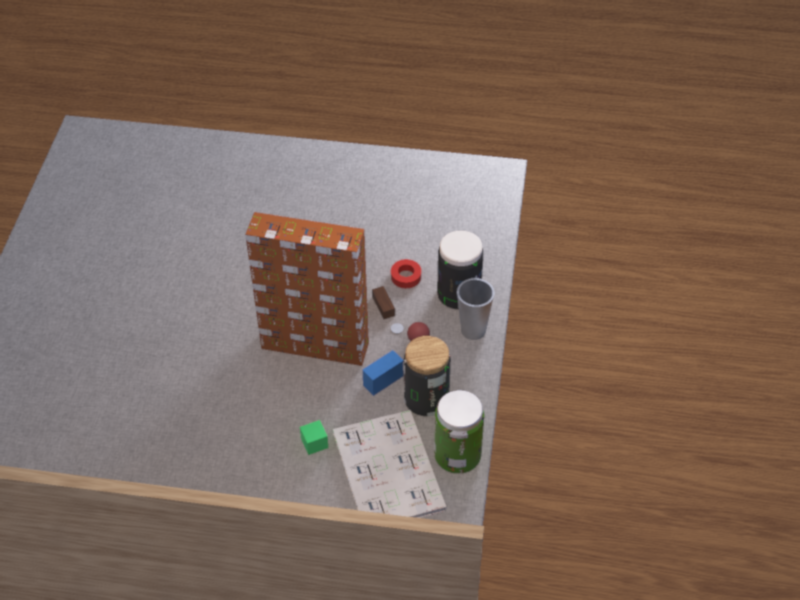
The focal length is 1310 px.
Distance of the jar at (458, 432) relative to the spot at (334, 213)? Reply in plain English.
The segment joining the spot at (334, 213) and the jar at (458, 432) has a length of 0.67 metres.
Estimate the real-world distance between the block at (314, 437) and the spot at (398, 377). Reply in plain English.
The vector from the block at (314, 437) to the spot at (398, 377) has a length of 0.21 metres.
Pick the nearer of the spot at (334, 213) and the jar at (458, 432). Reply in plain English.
Comparing the spot at (334, 213) with the jar at (458, 432), the nearer to the camera is the jar at (458, 432).
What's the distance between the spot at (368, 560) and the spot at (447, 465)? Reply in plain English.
The Euclidean distance from the spot at (368, 560) to the spot at (447, 465) measures 0.41 metres.
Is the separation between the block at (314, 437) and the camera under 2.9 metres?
Yes
